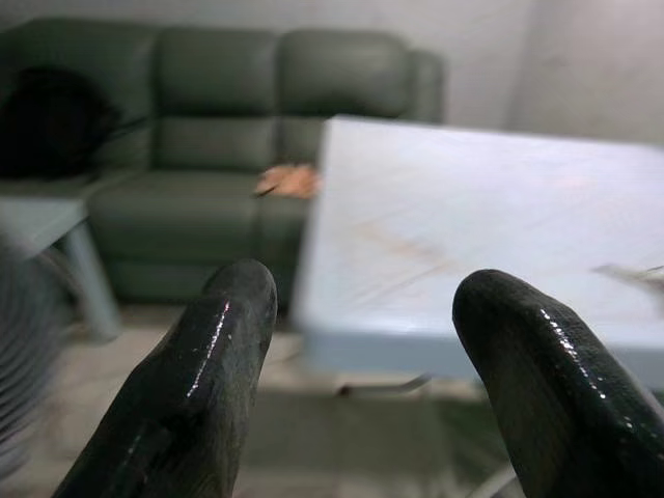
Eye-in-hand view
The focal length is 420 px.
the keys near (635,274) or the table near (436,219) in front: The keys
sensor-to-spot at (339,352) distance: 0.319 metres
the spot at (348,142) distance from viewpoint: 0.833 metres
